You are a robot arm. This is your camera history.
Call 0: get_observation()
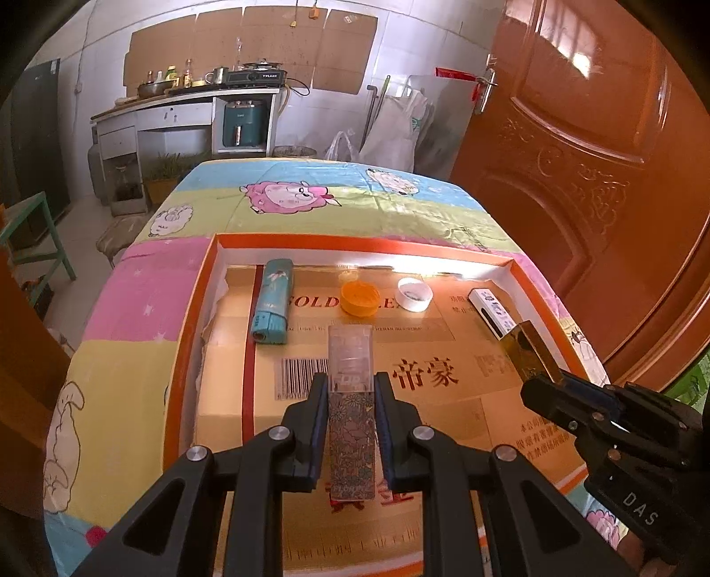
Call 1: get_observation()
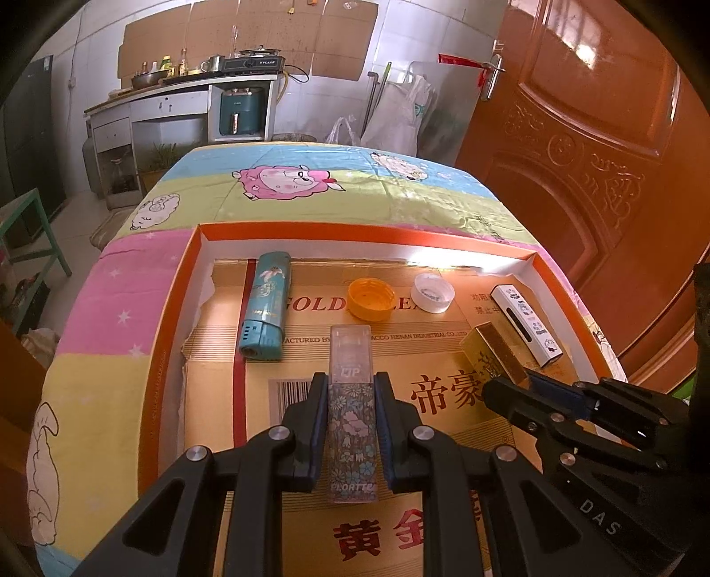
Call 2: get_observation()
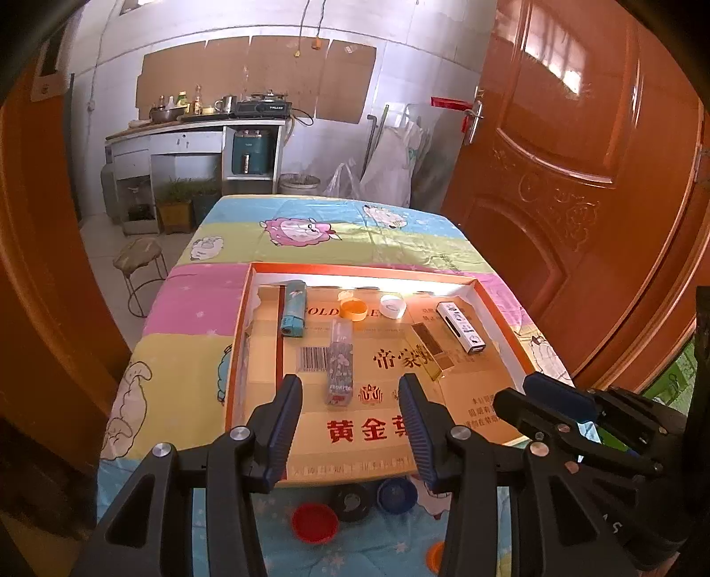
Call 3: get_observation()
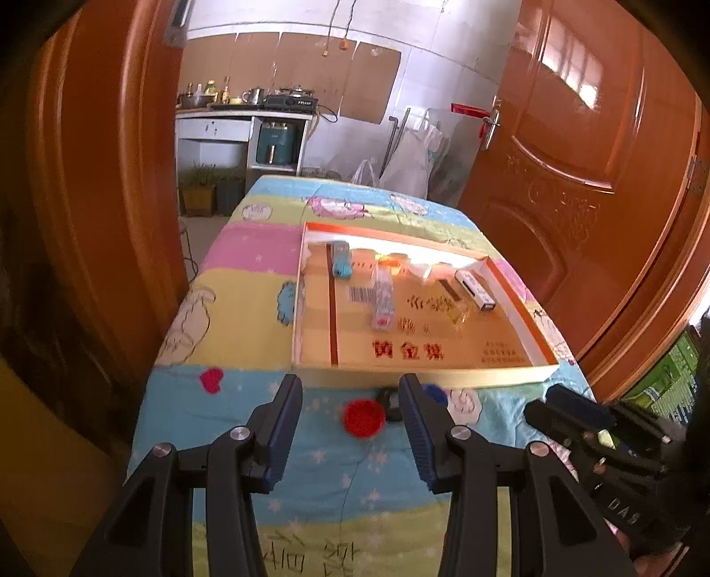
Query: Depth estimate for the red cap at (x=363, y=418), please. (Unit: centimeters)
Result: approximately 20 centimeters
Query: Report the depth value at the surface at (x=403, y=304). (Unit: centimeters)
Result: approximately 30 centimeters
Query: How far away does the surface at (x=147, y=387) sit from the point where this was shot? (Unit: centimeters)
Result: approximately 17 centimeters
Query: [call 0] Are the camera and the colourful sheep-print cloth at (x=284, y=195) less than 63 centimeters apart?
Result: yes
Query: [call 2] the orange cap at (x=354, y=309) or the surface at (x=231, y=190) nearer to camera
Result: the orange cap at (x=354, y=309)
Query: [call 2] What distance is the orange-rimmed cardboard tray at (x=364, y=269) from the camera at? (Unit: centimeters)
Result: approximately 32 centimeters
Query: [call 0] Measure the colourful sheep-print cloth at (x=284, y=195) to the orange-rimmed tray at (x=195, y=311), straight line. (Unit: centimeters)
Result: approximately 23 centimeters
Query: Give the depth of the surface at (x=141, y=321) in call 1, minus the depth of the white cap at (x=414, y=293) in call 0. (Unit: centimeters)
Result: -8 centimeters
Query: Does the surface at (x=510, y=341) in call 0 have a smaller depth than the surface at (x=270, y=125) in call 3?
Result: yes
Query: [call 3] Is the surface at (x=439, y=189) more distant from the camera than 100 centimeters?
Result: yes
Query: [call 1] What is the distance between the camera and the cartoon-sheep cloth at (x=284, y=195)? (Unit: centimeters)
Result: approximately 26 centimeters
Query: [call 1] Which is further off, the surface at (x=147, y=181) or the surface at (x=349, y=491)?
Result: the surface at (x=147, y=181)
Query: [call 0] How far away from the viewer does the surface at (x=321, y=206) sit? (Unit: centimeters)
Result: approximately 32 centimeters
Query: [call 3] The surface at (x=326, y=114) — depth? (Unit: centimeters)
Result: approximately 159 centimeters
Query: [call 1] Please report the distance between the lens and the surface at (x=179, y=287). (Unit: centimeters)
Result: approximately 13 centimeters
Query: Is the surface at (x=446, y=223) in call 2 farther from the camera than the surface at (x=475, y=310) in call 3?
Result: yes
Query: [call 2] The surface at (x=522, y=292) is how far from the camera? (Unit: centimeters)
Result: approximately 66 centimeters
